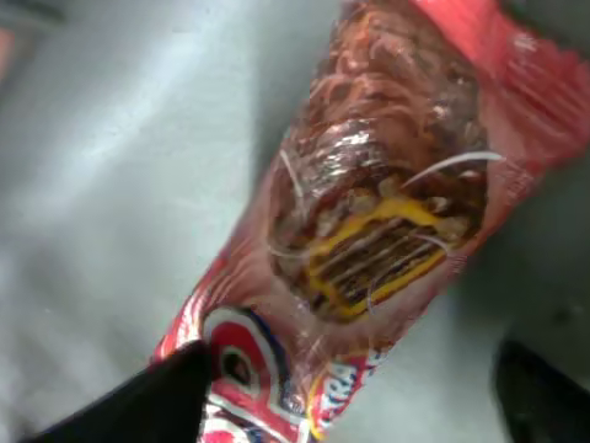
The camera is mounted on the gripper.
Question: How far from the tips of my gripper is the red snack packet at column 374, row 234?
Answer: 41 mm.

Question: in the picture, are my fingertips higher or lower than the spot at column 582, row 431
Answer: Higher.

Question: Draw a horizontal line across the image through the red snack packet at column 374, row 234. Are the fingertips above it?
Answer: No.

